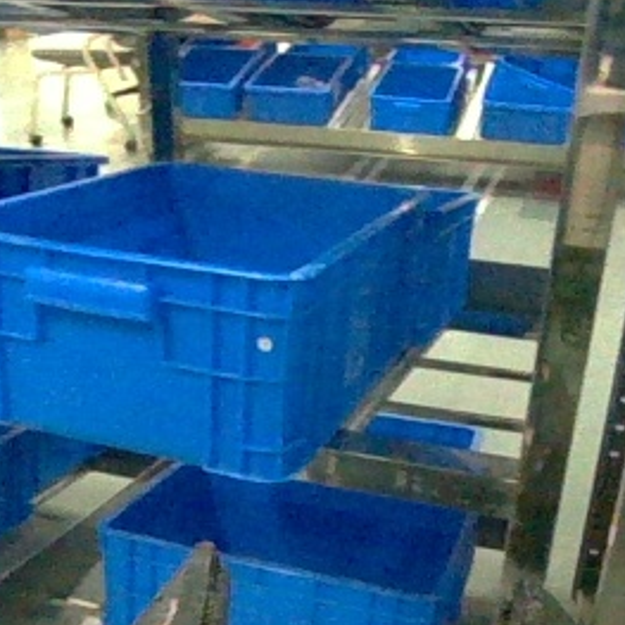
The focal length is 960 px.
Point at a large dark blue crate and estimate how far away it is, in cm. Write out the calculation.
Position in the image: (381, 621)
Edges: (103, 537), (449, 622)
Size in pixels = sqrt((449 - 103)^2 + (622 - 537)^2) = 356 px
True size: about 42.1 cm
Depth = focal length * true size / size in pixels = 960 * 42.1 / 356 = 113.5 cm
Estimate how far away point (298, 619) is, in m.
1.106
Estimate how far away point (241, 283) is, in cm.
67.0
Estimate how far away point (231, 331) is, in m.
0.687
